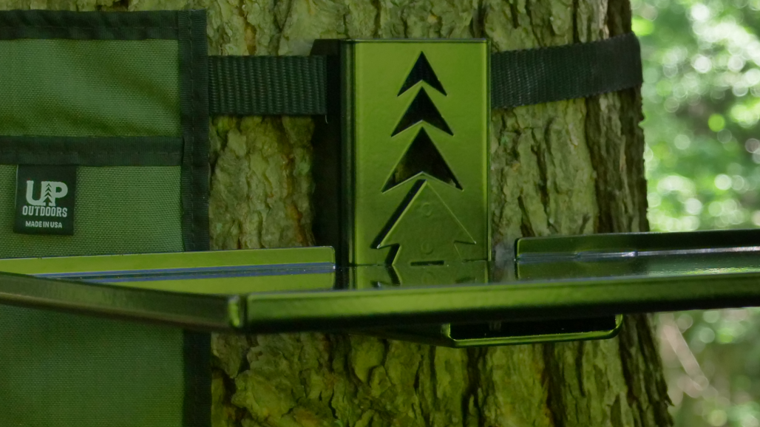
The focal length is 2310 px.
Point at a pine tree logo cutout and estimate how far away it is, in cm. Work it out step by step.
Position in the image: (423, 204)
Edge pixels: (421, 52), (423, 279)
Size in the image = √((423 − 421)² + (279 − 52)²) = 227 px
Physical size ≈ 12.1 cm
Distance = focal length × physical size ÷ size in the image = 2310 × 12.1 ÷ 227 = 123.1 cm
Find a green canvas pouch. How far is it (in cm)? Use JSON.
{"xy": [63, 191], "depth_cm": 121.2}
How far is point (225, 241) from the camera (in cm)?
122.5
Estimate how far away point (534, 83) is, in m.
1.28
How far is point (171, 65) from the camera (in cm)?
120.9
